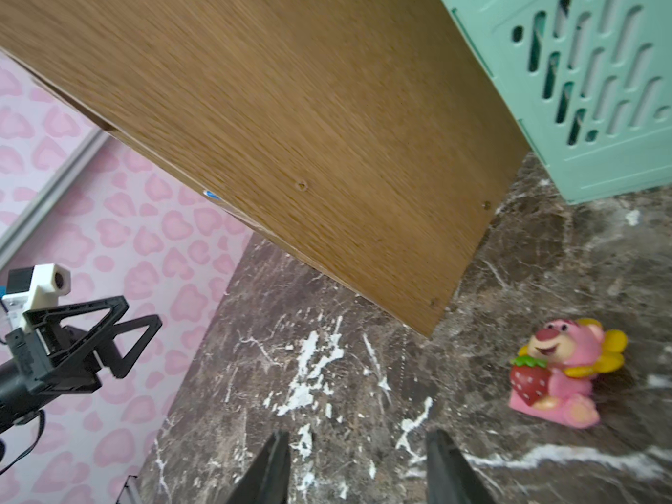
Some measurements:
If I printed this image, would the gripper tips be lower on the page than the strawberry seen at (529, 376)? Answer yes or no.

Yes.

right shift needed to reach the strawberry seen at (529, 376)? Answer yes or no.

yes

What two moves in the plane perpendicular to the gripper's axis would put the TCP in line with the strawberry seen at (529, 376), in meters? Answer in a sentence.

Move the gripper 0.092 m to the right and 0.040 m down.

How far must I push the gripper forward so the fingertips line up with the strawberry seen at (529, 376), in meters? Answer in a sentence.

The remaining forward travel before the fingers are even with the strawberry seen at (529, 376) is 0.069 m.

